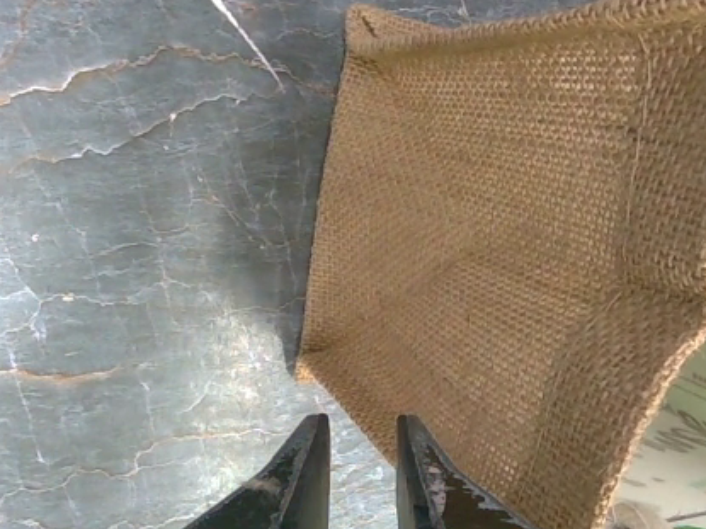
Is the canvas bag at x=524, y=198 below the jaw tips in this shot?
no
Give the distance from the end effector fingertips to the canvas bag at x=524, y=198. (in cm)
7.1 cm
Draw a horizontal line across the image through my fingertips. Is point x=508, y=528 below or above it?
below
